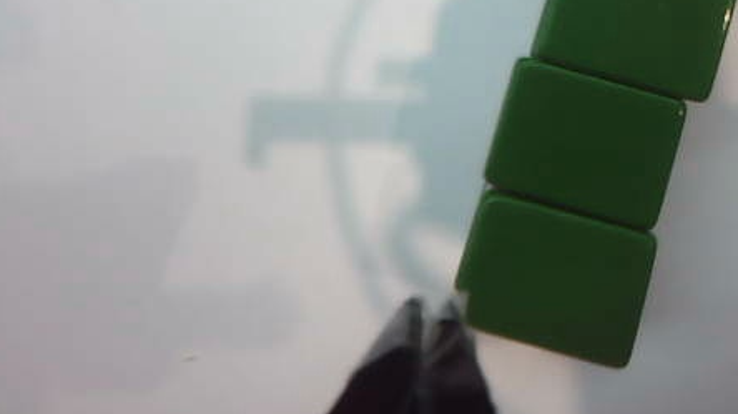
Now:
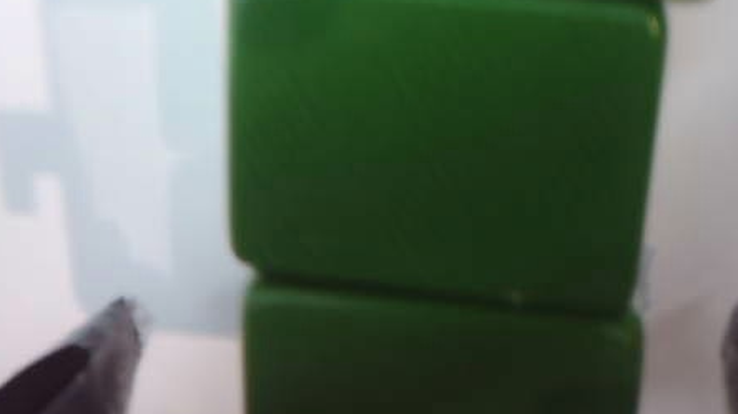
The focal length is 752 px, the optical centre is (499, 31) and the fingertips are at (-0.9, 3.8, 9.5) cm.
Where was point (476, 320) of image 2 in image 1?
[584, 222]
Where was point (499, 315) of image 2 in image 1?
[595, 221]
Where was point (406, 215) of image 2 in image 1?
[565, 170]
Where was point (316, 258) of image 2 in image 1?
[523, 183]
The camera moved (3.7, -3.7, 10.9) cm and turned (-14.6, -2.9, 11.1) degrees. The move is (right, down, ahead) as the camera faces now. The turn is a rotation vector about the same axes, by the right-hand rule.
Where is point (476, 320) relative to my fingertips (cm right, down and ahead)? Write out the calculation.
In image 1: (584, 222)
Lens distortion: small
Without the rotation = (584, 222) rotated by (14.6, 2.9, -11.1) degrees = (636, 5)
Disparity in y = 5 - 320 = -315 px
Pixels from centre = 5 - 31 = -26 px
Depth = (focal length * move down - pixels from centre * move ahead) / disparity = (752 * (-3.7) - (-26) * 10.9) / (-315) = (-2782.4 - (-283.4)) / (-315) = -2499 / (-315) = 7.9 cm
Right of the camera = (x - centre x) * depth / focal length = (476 - 499) * 7.9 / 752 = -0.2 cm
Down from the camera = (y - centre y) * depth / focal length = (320 - 31) * 7.9 / 752 = 3.0 cm
From the fingertips = (right, down, depth) - fingertips = (-0.2, 3.0, 7.9) - (-0.9, 3.8, 9.5) = (0.7, -0.8, -1.6) cm
Would closing now pinch that exact spot? maybe
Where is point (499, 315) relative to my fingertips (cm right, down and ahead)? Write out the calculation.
In image 1: (595, 221)
Lens distortion: small
Without the rotation = (595, 221) rotated by (14.6, 2.9, -11.1) degrees = (647, 2)
Disparity in y = 2 - 315 = -313 px
Pixels from centre = 2 - 31 = -29 px
Depth = (focal length * move down - pixels from centre * move ahead) / disparity = (752 * (-3.7) - (-29) * 10.9) / (-313) = (-2782.4 - (-316.1)) / (-313) = -2466.3 / (-313) = 7.9 cm
Right of the camera = (x - centre x) * depth / focal length = (499 - 499) * 7.9 / 752 = 0.0 cm
Down from the camera = (y - centre y) * depth / focal length = (315 - 31) * 7.9 / 752 = 3.0 cm
From the fingertips = (right, down, depth) - fingertips = (0.0, 3.0, 7.9) - (-0.9, 3.8, 9.5) = (0.9, -0.8, -1.6) cm
Would closing now pinch that exact spot? maybe
